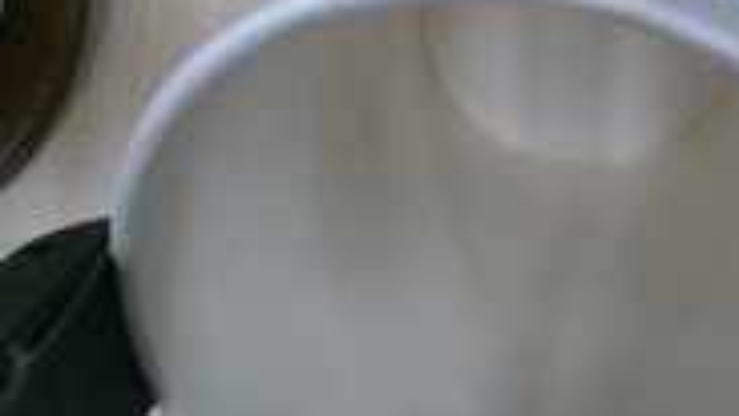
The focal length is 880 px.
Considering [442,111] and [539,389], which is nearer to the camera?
[539,389]

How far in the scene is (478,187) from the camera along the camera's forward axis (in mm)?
140

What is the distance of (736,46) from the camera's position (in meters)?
0.060

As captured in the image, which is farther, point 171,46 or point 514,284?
point 171,46

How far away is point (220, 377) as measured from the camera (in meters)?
0.094

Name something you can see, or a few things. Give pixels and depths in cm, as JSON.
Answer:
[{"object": "blue-and-white paper cup", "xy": [559, 268], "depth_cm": 12.7}]

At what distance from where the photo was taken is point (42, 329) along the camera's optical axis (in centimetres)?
7.4

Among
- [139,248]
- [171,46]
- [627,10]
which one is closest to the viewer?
[627,10]

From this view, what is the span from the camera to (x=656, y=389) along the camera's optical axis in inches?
4.04

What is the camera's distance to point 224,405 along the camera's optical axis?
94mm

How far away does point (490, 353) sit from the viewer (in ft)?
0.370

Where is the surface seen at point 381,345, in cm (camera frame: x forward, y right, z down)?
(10.7, 0.2, 1.7)

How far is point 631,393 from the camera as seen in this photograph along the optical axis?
0.104 metres

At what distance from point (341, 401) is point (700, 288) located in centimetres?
4.8

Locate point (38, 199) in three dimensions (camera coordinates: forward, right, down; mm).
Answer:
(177, -66, -2)

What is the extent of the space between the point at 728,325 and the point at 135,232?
0.223ft
